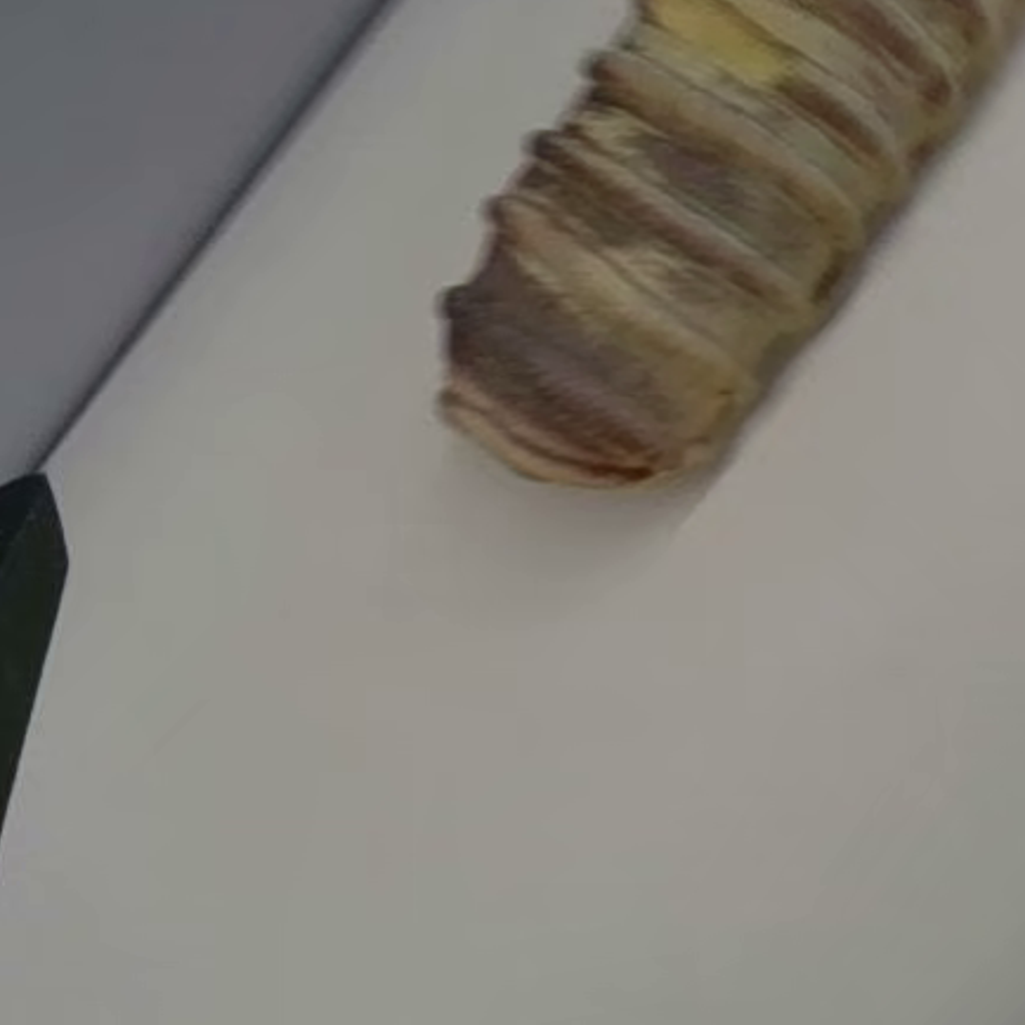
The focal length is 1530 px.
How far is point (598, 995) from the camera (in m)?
0.331
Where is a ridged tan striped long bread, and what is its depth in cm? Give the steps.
Location: (712, 183)
Endpoints: (602, 50), (868, 238)
Span in the image = √((868 - 602)² + (238 - 50)²) = 326 px
True span ≈ 6.3 cm
Distance from the camera = focal length × true span / span in the image = 1530 × 6.3 / 326 = 29.6 cm
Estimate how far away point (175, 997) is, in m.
0.379
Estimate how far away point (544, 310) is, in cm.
29.7
